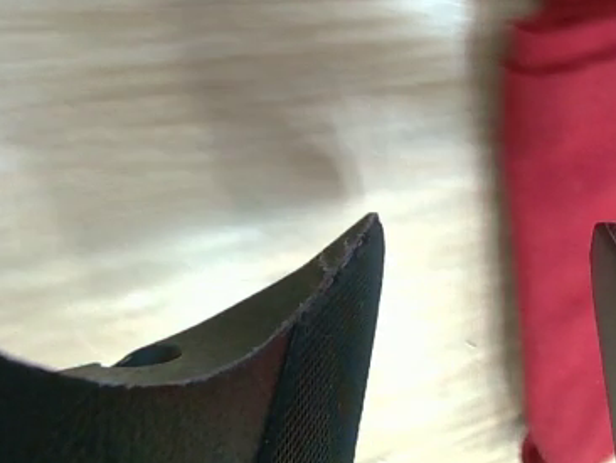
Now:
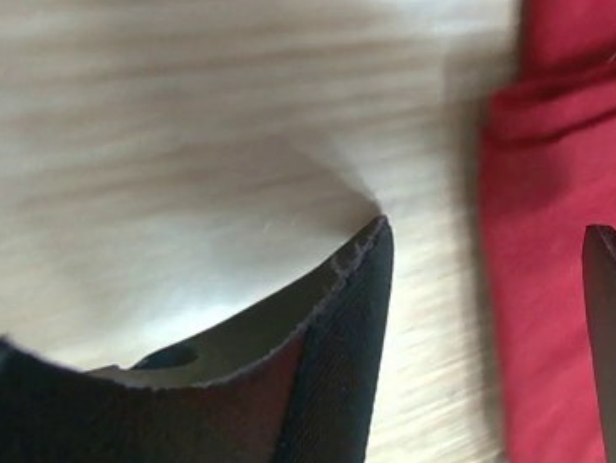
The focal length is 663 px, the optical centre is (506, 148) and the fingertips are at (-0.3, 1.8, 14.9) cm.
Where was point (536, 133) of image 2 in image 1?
[556, 61]
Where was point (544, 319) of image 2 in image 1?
[564, 262]
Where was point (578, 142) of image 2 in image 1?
[597, 75]
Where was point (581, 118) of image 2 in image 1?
[600, 50]
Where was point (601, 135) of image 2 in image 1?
out of view
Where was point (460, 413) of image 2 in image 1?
[481, 365]
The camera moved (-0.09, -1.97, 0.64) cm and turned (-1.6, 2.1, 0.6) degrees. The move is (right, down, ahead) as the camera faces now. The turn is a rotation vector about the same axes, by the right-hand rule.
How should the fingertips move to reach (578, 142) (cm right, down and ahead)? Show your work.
Same point in image 1: (597, 75)
Lens distortion: small
With the camera's turn undone = (597, 75) rotated by (1.6, -2.1, -0.6) degrees = (572, 56)
Shift in y = 56 - 142 = -86 px
Pixels from centre = 56 - 148 = -92 px
Depth = (focal length · move down - pixels from centre · move ahead) / shift = (663 · (-1.97) - (-92) · 0.64) / (-86) = (-1306.11 - (-58.88)) / (-86) = -1247.23 / (-86) = 14.5 cm
Right of the camera = (x - centre x) · depth / focal length = (578 - 506) · 14.5 / 663 = 1.6 cm
Down from the camera = (y - centre y) · depth / focal length = (142 - 148) · 14.5 / 663 = -0.1 cm
Offset = (right, down, depth) - fingertips = (1.6, -0.1, 14.5) - (-0.3, 1.8, 14.9) = (1.9, -1.9, -0.4) cm
Between the fingers? maybe
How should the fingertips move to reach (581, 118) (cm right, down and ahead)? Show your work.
Same point in image 1: (600, 50)
Lens distortion: small
With the camera's turn undone = (600, 50) rotated by (1.6, -2.1, -0.6) degrees = (575, 31)
Shift in y = 31 - 118 = -87 px
Pixels from centre = 31 - 148 = -117 px
Depth = (focal length · move down - pixels from centre · move ahead) / shift = (663 · (-1.97) - (-117) · 0.64) / (-87) = (-1306.11 - (-74.88)) / (-87) = -1231.23 / (-87) = 14.2 cm
Right of the camera = (x - centre x) · depth / focal length = (581 - 506) · 14.2 / 663 = 1.6 cm
Down from the camera = (y - centre y) · depth / focal length = (118 - 148) · 14.2 / 663 = -0.6 cm
Offset = (right, down, depth) - fingertips = (1.6, -0.6, 14.2) - (-0.3, 1.8, 14.9) = (1.9, -2.4, -0.7) cm
Between the fingers? no
